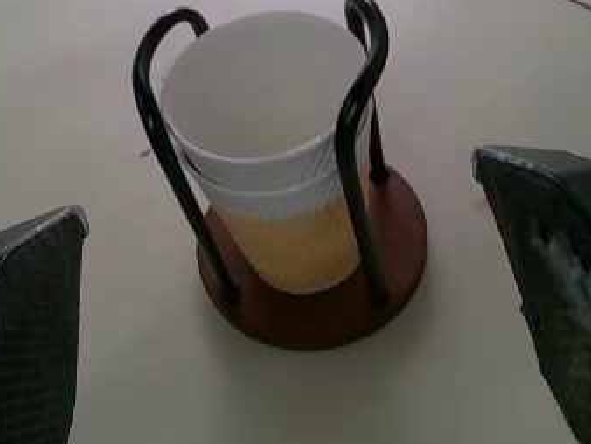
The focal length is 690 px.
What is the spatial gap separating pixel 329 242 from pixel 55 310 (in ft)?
0.581

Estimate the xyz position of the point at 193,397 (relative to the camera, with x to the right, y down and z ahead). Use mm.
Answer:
(-42, 71, 282)

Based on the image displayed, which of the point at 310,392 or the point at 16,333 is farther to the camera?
the point at 310,392

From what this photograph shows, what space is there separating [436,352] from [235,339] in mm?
81

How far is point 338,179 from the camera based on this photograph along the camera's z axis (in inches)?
8.94

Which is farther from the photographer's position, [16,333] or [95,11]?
[95,11]

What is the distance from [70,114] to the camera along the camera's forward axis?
39.0 centimetres

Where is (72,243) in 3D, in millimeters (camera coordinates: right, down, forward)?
(-33, 3, 100)

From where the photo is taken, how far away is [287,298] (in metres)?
0.294

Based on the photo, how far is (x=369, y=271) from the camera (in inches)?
10.54

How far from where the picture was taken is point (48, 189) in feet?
1.173

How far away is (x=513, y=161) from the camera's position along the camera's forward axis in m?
0.093

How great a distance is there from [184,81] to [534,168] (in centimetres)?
16.5

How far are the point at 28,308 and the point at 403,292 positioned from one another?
0.750 ft

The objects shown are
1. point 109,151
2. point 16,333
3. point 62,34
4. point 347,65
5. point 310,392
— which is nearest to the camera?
point 16,333

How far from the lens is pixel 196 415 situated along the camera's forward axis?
0.278 metres

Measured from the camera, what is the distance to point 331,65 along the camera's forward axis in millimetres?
234

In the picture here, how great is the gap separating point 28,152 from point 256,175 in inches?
8.59

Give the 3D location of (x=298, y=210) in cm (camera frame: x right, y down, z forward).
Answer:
(0.1, -0.4, 23.0)

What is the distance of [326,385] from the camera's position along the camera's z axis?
0.281 m

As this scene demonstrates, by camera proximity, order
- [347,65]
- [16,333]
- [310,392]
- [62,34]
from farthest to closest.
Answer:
[62,34]
[310,392]
[347,65]
[16,333]
